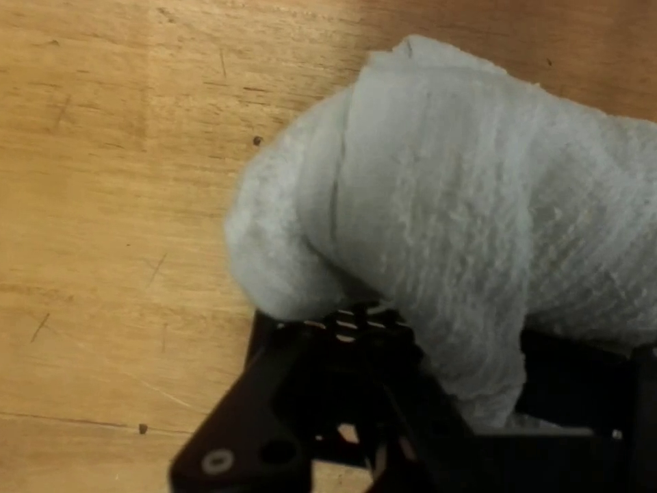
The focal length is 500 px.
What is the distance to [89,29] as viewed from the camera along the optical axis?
0.784ft

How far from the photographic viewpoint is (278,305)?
128mm

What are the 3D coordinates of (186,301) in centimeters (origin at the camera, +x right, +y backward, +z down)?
(-7.4, -26.8, 2.9)

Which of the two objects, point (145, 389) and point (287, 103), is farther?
point (145, 389)

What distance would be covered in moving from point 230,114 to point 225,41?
0.109 ft

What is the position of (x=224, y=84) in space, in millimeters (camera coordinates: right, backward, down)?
(-49, -244, -77)

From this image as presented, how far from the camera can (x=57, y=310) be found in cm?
26.8

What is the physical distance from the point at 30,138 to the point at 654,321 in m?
0.267

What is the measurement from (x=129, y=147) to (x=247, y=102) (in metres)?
0.061

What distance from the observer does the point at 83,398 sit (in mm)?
279

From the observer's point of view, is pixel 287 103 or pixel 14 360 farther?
pixel 14 360

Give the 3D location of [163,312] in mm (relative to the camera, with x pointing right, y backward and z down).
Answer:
(-85, -269, 35)

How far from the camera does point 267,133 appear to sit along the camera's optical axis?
24.9 centimetres

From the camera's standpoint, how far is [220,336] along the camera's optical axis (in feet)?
0.893

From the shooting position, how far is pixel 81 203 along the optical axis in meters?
0.256

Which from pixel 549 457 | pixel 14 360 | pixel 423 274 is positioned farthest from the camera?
pixel 14 360

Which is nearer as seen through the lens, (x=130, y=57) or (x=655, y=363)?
(x=655, y=363)

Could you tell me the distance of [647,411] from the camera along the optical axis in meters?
0.084

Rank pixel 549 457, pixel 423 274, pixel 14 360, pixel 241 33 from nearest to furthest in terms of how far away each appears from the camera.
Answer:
pixel 549 457 → pixel 423 274 → pixel 241 33 → pixel 14 360

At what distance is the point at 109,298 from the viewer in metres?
0.267

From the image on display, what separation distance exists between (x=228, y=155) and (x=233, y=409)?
6.89 inches

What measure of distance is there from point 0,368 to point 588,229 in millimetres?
290

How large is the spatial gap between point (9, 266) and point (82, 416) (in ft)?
0.289
